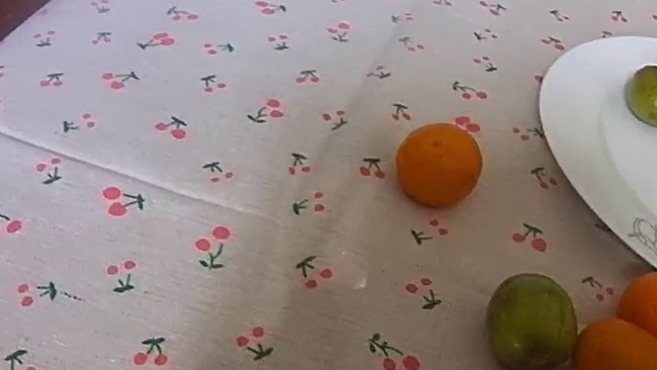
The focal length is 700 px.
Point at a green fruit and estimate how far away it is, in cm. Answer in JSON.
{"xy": [533, 319], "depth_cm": 21.2}
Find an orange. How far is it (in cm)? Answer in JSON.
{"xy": [440, 163], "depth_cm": 25.7}
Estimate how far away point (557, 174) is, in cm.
29.1
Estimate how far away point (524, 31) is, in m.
0.37
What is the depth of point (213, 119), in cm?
28.3
